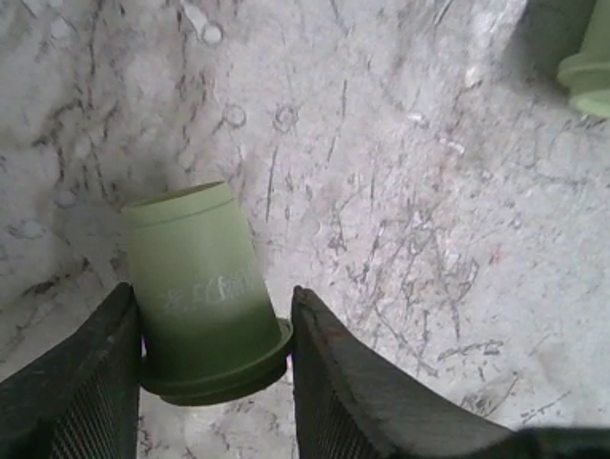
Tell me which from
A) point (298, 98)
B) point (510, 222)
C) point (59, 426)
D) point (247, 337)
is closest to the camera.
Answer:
point (59, 426)

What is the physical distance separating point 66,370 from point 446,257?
0.115 metres

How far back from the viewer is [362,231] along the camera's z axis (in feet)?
0.556

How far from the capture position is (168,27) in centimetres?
14.5

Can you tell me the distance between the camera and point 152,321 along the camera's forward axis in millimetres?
129

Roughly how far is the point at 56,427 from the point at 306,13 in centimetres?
11.5

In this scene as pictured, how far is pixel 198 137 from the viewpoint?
0.504ft

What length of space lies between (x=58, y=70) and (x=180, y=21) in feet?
0.103

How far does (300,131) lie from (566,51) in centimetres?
7.1

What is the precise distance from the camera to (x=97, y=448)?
0.086 metres

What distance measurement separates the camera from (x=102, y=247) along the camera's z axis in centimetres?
15.6

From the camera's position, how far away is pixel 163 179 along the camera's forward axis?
0.154 metres

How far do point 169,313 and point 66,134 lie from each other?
0.054 metres

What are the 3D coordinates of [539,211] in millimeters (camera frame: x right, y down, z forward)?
(63, -5, 178)

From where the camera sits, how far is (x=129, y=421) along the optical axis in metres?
0.111

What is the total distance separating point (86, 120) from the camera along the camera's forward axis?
0.481 ft

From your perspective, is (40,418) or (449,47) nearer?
(40,418)

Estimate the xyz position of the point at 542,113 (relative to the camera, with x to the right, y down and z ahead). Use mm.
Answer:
(61, -30, 170)

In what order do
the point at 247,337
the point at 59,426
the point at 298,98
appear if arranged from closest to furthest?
the point at 59,426, the point at 247,337, the point at 298,98

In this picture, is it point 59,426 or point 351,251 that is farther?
point 351,251

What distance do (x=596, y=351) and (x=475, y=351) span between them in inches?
1.48

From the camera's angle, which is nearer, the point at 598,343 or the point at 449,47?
the point at 449,47

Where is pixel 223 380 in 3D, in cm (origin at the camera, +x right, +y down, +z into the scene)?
(-1.7, 3.1, 12.6)
